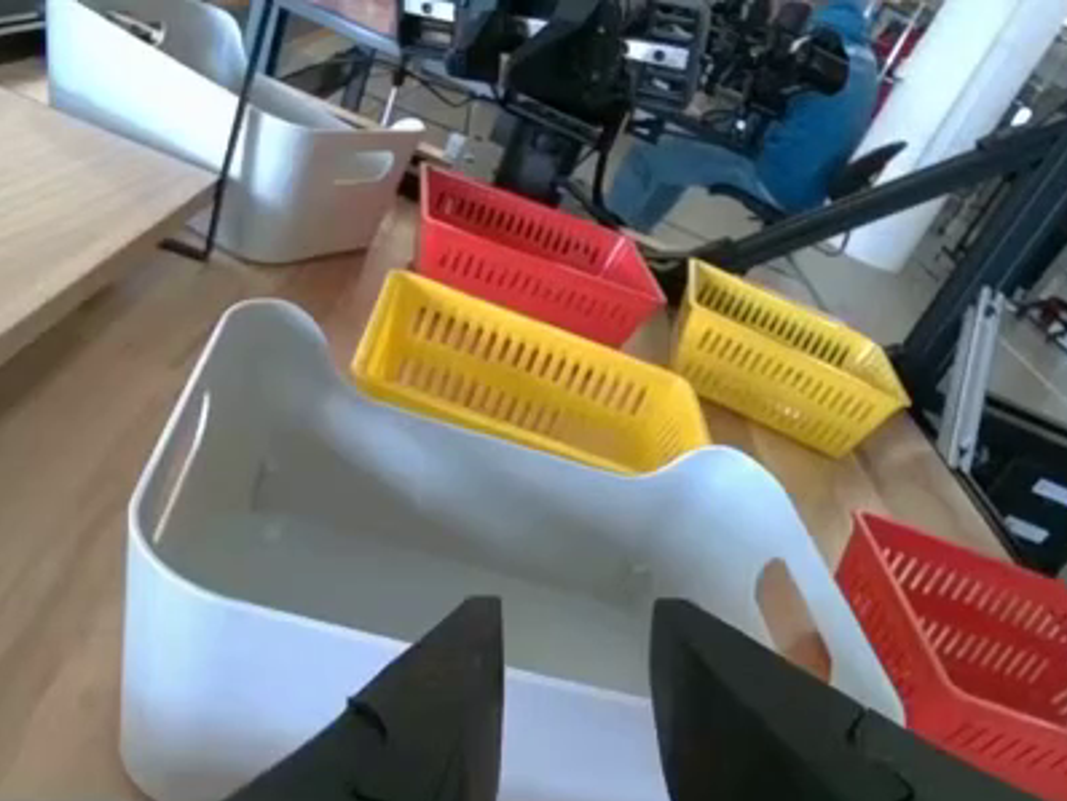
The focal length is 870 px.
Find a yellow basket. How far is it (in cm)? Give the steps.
Location: (770, 360)
Edge pixels: (681, 316), (889, 415)
Size in pixels = √((889 - 681)² + (415 - 316)²) = 230 px
Physical size ≈ 14.8 cm
Depth = focal length · physical size / size in pixels = 870 · 14.8 / 230 = 56.0 cm
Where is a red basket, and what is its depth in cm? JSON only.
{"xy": [1038, 684], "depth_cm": 41.1}
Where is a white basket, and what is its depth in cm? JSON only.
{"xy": [320, 170], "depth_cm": 47.3}
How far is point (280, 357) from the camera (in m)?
0.295
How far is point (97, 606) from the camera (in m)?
0.256
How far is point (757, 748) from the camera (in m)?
0.073
